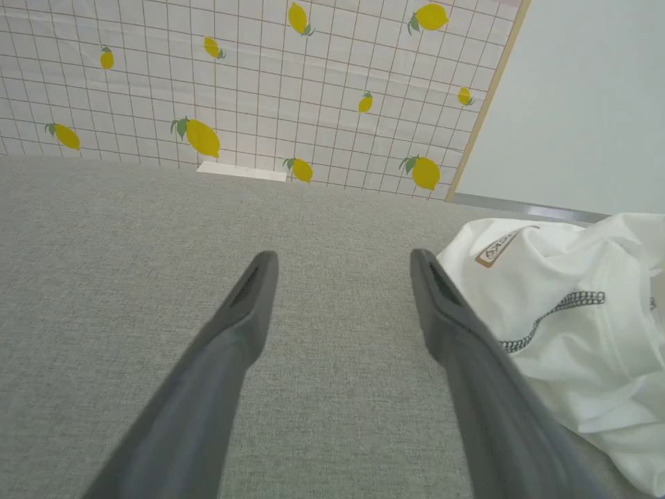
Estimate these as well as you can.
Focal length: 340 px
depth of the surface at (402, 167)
approximately 90.1 centimeters
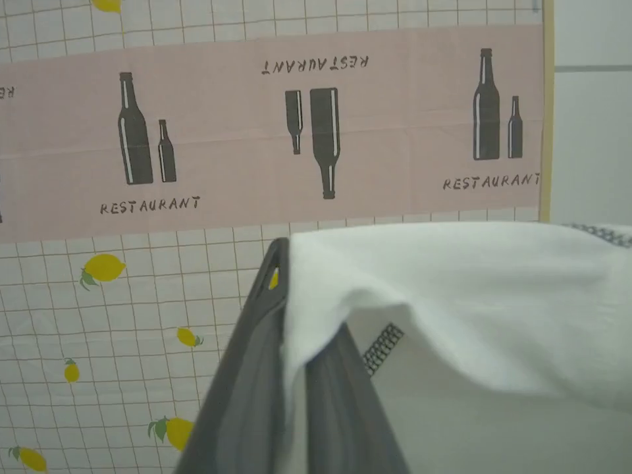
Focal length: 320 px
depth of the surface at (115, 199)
approximately 50.7 centimeters
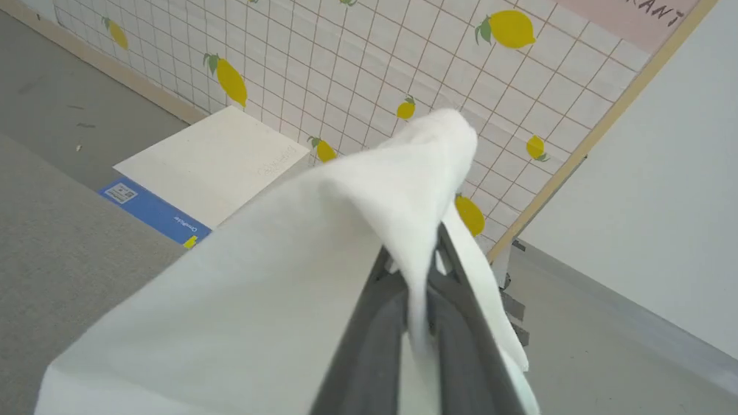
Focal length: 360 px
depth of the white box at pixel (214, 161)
approximately 74.1 centimeters
